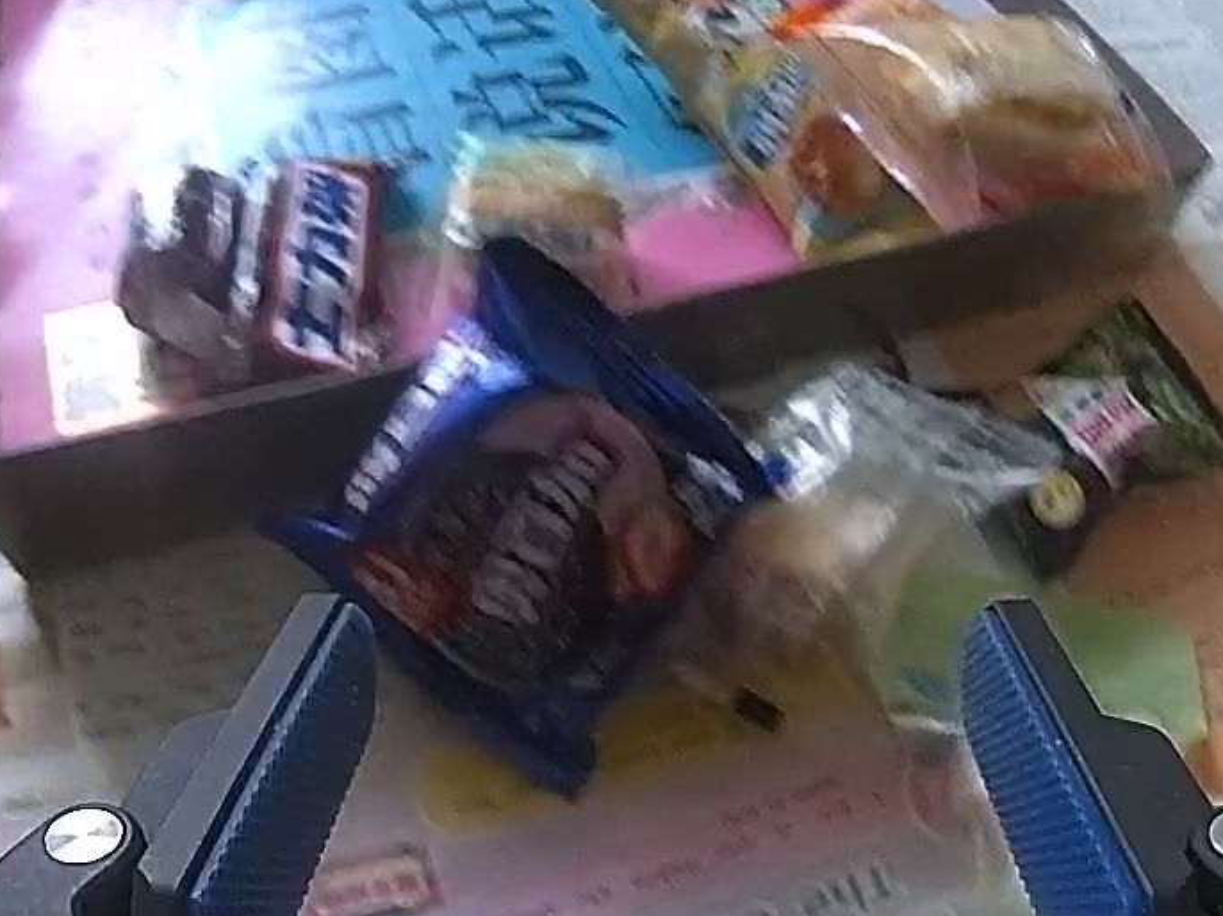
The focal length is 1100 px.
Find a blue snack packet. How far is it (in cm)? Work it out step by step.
Location: (546, 489)
Opposite edges: (408, 673), (658, 364)
Apparent span = sqrt((658 - 408)^2 + (673 - 364)^2) = 397 px
Physical span ≈ 6.8 cm
Distance = focal length * physical span / apparent span = 1100 * 6.8 / 397 = 18.8 cm
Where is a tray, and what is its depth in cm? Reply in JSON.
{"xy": [161, 480], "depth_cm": 18.1}
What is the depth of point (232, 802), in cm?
8.0
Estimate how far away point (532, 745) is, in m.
0.180
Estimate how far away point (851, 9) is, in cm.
30.3
